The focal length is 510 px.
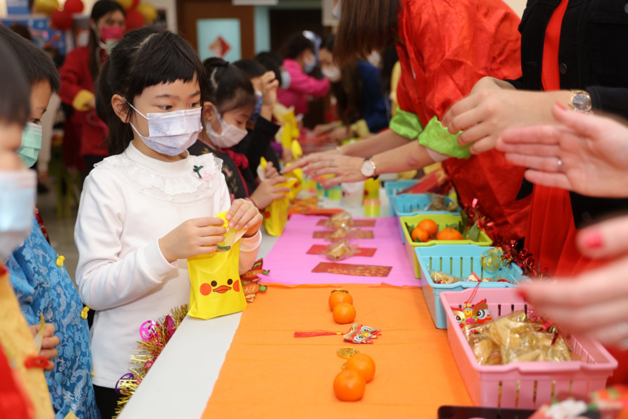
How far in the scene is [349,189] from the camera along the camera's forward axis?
2791mm

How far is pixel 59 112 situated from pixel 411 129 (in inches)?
197

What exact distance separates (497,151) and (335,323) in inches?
35.3

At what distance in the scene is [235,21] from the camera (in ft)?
28.9

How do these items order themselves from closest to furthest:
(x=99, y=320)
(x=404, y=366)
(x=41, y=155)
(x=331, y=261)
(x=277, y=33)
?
(x=404, y=366), (x=99, y=320), (x=331, y=261), (x=41, y=155), (x=277, y=33)

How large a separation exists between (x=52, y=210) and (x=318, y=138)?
12.3 feet

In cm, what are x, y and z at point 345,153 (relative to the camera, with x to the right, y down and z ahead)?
(17, -30, 274)

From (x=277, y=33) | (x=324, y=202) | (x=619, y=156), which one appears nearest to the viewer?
(x=619, y=156)

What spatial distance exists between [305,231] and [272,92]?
2.98 feet

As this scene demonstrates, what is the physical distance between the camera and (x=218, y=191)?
5.57ft

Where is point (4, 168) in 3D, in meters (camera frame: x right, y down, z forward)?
(-0.37, -0.05, 0.62)

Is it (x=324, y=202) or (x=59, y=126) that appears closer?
(x=324, y=202)

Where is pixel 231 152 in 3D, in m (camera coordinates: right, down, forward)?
(-0.37, -0.25, 2.30)

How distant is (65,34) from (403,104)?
21.2 feet

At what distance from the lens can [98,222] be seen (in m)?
1.41

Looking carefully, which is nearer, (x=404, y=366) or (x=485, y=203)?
(x=404, y=366)

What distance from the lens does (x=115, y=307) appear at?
1.47 m

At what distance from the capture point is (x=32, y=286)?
1.22 metres

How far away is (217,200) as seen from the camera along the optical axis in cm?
168

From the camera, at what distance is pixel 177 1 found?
8.27 meters

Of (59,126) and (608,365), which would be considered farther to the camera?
(59,126)

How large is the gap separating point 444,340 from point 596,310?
610 mm

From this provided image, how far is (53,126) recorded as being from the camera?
245 inches
